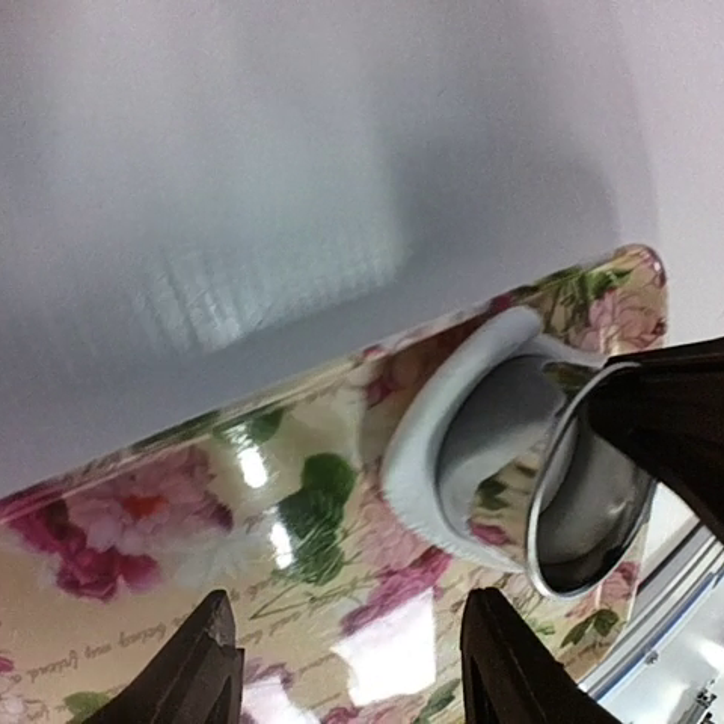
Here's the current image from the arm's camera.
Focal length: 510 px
* **the floral board at x=30, y=604 alignment move from the gripper's centerline (metres):** left: 0.072, down: 0.000
